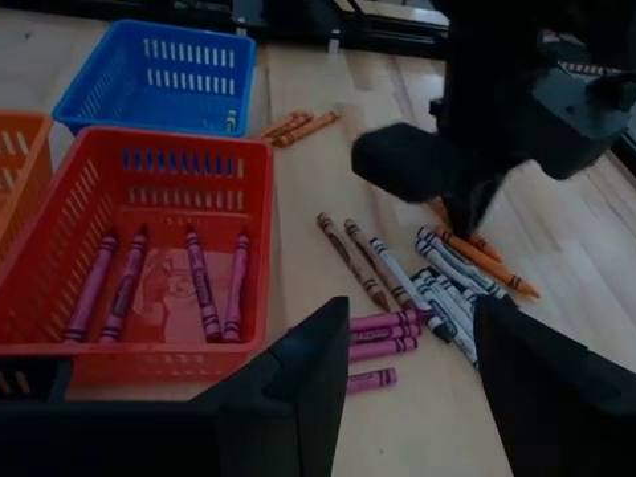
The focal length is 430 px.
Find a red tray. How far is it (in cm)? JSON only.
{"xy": [23, 312], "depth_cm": 19.2}
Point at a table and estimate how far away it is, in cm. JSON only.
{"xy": [632, 252], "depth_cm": 37.7}
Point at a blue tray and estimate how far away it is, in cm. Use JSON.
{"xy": [155, 66], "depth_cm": 37.5}
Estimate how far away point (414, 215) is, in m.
0.349
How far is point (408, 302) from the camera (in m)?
0.281
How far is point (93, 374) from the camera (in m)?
0.191
